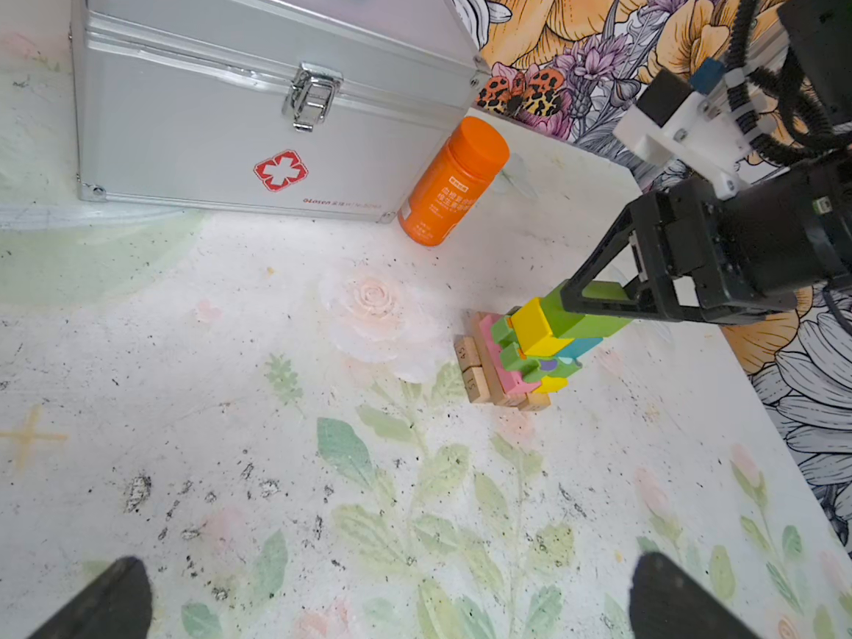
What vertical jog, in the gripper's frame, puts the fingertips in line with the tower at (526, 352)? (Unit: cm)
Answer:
10.7 cm down
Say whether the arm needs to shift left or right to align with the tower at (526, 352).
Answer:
right
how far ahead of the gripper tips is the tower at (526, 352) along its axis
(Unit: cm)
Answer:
25.2 cm
